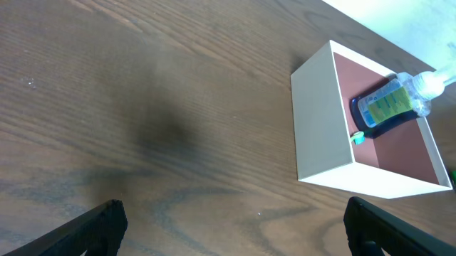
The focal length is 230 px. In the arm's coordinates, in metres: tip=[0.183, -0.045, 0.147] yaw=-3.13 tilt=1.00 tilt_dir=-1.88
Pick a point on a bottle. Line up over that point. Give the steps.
Bottle: at (389, 107)
Where the gripper would land: (155, 228)
Offset right in the image ≈ 0.324 m
Offset up in the image ≈ 0.184 m
Image right, in the arm's axes = (cos(yaw), sin(yaw)) = (cos(-3.13), sin(-3.13)) = (-1.000, -0.012)
Image up, in the arm's axes = (-sin(yaw), cos(yaw)) = (0.012, -1.000)
Move = offset right × image right + offset up × image up = 0.324 × (-1.000, -0.012) + 0.184 × (0.012, -1.000) = (-0.322, -0.188) m
New position = tip + move = (0.183, -0.045) + (-0.322, -0.188) = (-0.139, -0.233) m
Length of the move = √((-0.322)² + (-0.188)²) = 0.373 m
Lined up before the move (within 0.02 m)? 0.373 ≥ 0.02, so no
